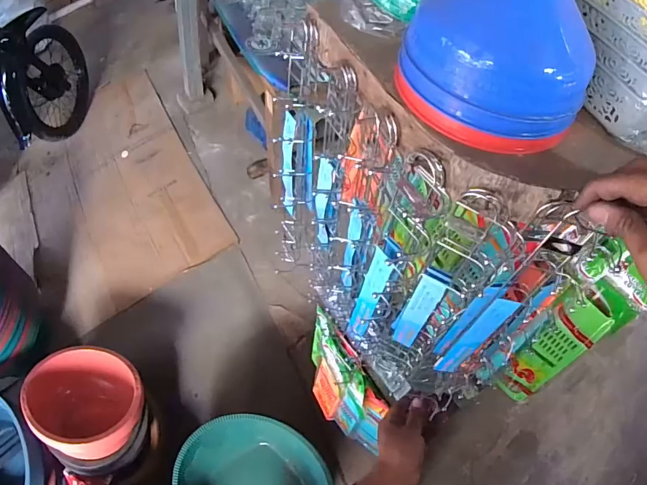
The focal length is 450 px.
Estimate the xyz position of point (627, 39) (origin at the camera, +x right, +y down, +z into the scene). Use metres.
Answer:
(0.218, -0.156, 0.254)

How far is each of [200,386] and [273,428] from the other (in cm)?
45.5

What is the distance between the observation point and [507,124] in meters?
0.289

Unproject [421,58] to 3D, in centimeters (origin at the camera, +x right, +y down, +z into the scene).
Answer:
(6.2, -12.6, 28.3)

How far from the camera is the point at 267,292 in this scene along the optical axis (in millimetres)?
1550

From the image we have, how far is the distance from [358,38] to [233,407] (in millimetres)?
1265

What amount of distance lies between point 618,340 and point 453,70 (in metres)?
1.723

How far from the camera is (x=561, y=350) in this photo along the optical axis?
1.582 ft

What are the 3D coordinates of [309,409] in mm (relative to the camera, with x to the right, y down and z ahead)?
(-71, 559, 1459)

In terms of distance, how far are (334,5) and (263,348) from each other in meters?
1.245

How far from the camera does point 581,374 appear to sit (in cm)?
144.6

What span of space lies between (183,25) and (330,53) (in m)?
1.543

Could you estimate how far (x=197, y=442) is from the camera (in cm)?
96.9

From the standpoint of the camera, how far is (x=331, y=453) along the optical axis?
1.509 meters

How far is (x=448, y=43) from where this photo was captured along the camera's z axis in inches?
10.72

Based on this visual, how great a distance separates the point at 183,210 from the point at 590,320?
5.055 ft

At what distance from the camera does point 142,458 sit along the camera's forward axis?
104.9 centimetres

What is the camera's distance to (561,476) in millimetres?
1241
